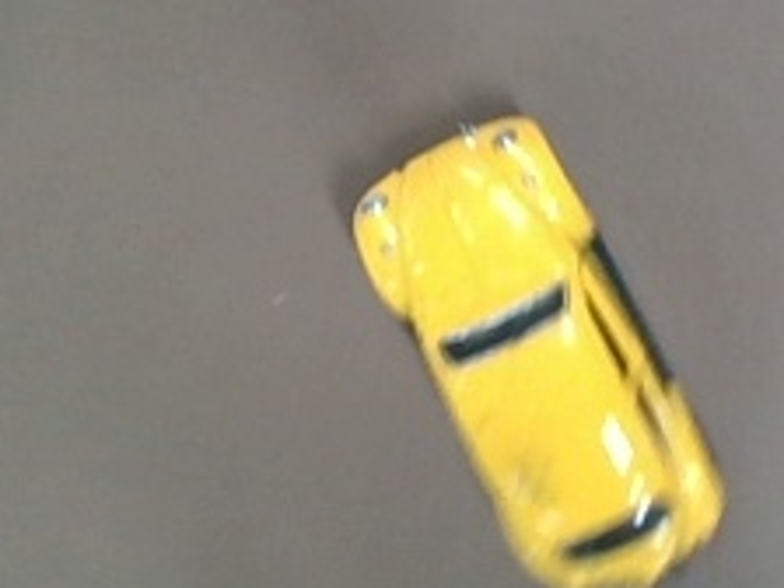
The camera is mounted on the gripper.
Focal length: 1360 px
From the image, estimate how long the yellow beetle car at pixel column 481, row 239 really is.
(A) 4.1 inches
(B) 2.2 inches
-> (A) 4.1 inches
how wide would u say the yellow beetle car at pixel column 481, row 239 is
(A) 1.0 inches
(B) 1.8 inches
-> (B) 1.8 inches
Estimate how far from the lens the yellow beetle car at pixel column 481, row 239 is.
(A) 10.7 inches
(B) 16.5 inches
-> (A) 10.7 inches
